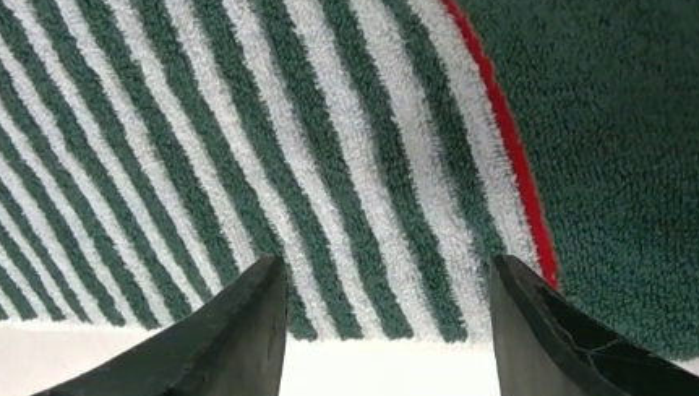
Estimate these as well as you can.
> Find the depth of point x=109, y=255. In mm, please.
Point x=109, y=255 appears at a camera distance of 248 millimeters.
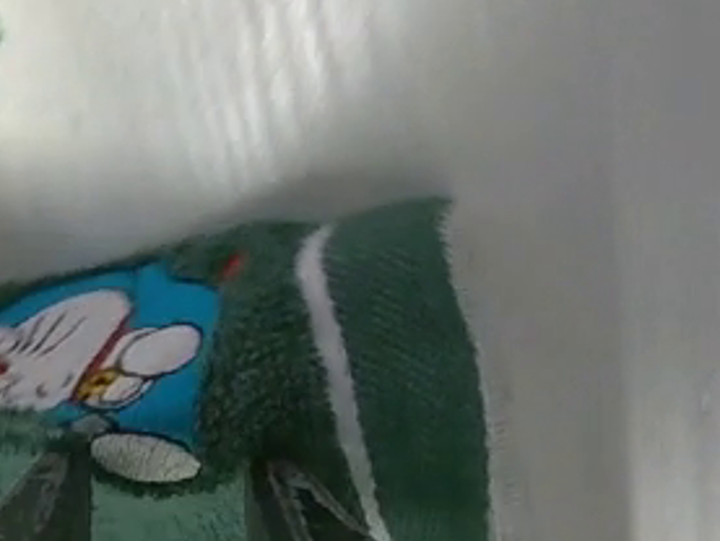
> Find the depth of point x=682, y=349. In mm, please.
Point x=682, y=349 appears at a camera distance of 148 millimeters.
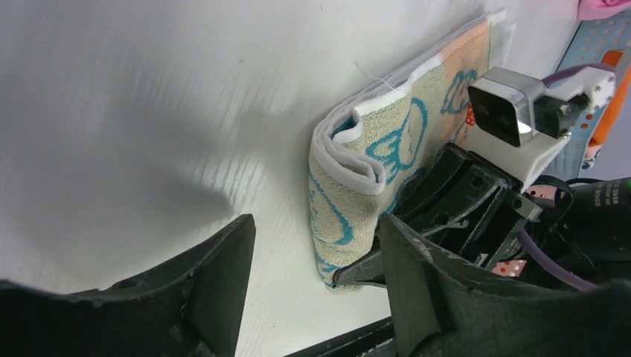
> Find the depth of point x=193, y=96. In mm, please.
Point x=193, y=96 appears at a camera distance of 118 millimeters.
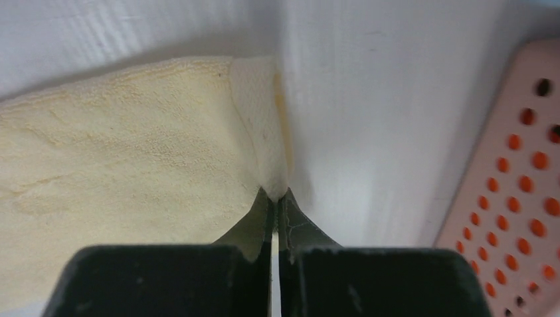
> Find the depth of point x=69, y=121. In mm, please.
Point x=69, y=121 appears at a camera distance of 124 millimeters.
